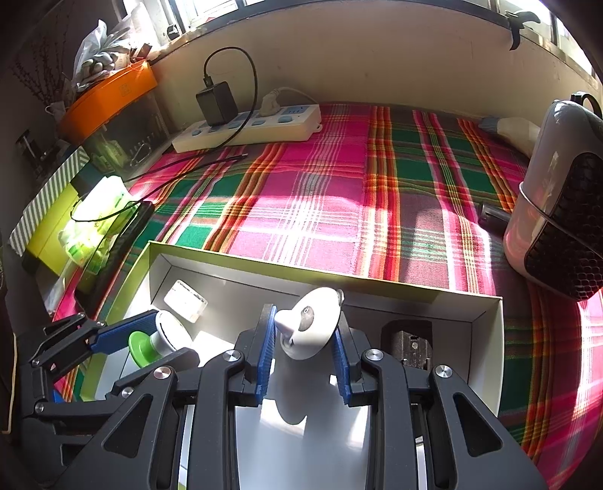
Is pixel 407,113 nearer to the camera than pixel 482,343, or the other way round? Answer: Pixel 482,343
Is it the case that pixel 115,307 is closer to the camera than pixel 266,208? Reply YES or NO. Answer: YES
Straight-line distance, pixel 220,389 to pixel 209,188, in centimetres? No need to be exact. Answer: 23 centimetres
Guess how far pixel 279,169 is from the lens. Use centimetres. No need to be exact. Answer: 24 centimetres
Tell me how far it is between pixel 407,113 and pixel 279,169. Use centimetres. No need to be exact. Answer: 23 centimetres
